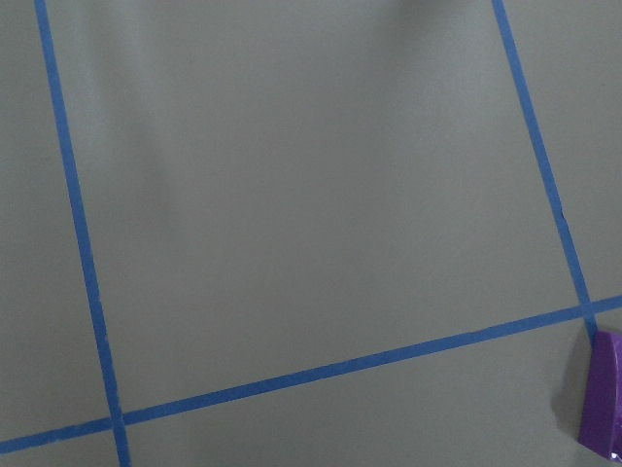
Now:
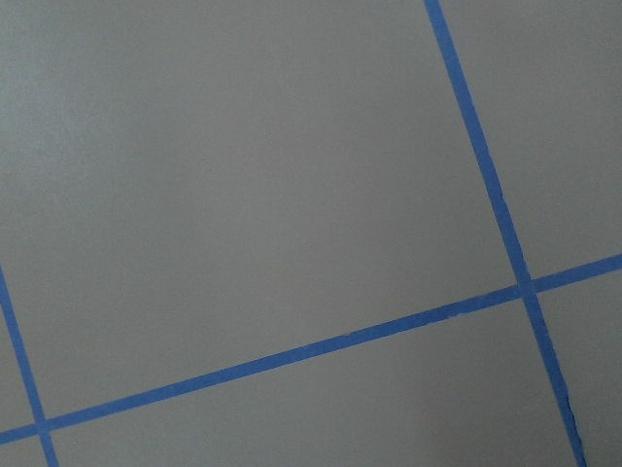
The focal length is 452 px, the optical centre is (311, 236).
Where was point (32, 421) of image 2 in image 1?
out of view
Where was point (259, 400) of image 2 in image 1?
out of view
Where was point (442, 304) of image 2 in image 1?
[48, 429]
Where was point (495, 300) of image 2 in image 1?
[94, 428]
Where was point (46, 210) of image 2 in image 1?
out of view
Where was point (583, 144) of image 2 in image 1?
[182, 297]
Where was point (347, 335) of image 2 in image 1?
out of view
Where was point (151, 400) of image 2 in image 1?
out of view
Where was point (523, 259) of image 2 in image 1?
[121, 393]
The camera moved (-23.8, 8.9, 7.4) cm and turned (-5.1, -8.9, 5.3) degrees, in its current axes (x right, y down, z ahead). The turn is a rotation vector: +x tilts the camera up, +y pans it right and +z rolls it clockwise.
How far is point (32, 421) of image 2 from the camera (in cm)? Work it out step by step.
Same point in image 1: out of view, so can't triangulate
Depth ≈ 38.1 cm
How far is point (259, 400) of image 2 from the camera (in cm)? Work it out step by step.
Same point in image 1: out of view, so can't triangulate
Depth ≈ 35.5 cm
